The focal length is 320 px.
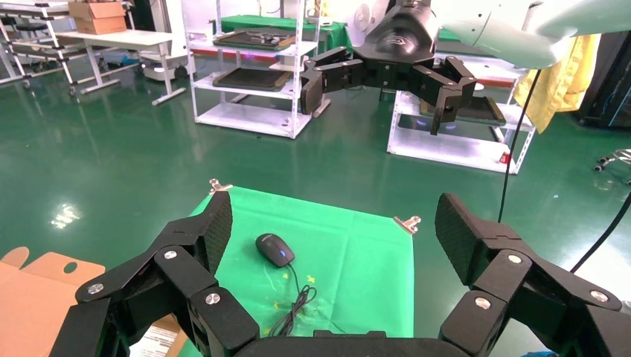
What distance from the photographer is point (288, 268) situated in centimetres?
73.0
